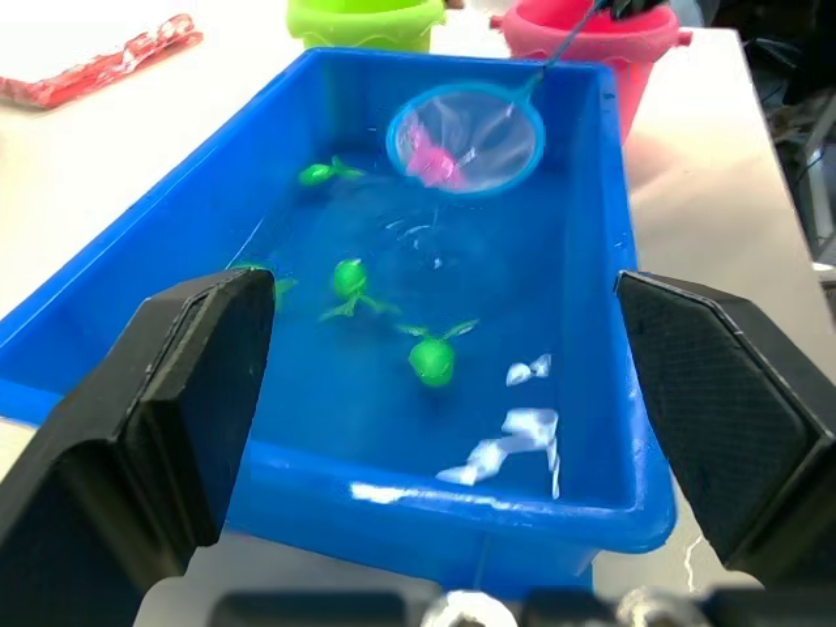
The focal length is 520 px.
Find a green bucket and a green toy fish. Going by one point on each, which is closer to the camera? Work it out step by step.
Green bucket: pixel (389, 25), depth ≈ 35.4 cm
Green toy fish: pixel (434, 355), depth ≈ 21.6 cm
Comparison: 21.6 < 35.4
Answer: green toy fish
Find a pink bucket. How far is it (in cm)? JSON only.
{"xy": [536, 26], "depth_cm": 31.9}
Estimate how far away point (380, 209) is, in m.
0.33
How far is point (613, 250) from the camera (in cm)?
18.4
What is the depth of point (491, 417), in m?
0.21
